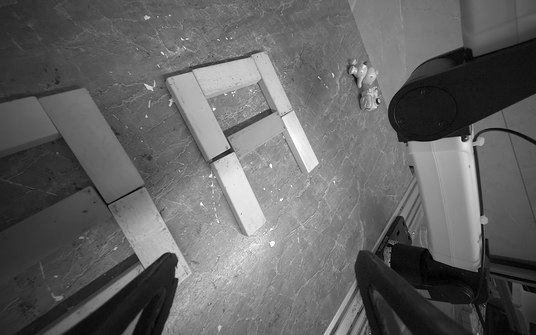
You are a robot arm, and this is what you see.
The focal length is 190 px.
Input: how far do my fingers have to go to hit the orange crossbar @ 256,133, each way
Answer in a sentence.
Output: In the tool frame, the orange crossbar @ 256,133 is offset from the fingertips by 1.3cm to the left, 0.6cm up and 17.0cm forward.
